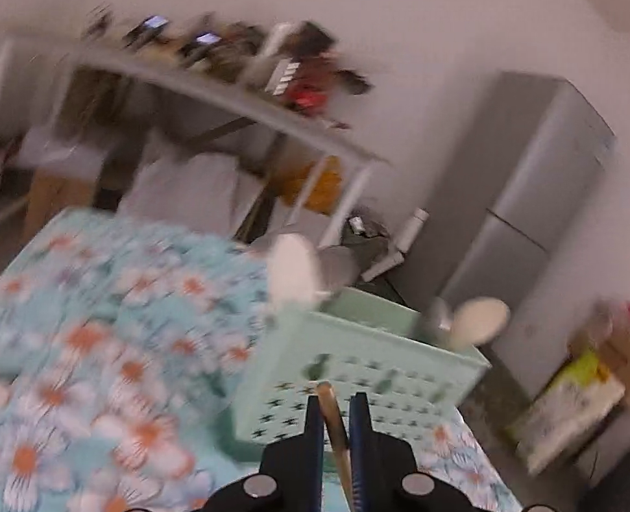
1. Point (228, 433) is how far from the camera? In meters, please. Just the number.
0.3
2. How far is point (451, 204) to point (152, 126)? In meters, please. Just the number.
1.7
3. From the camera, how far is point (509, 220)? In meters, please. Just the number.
2.0
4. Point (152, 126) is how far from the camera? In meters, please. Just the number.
1.8
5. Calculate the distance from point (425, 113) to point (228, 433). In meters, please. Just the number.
2.3
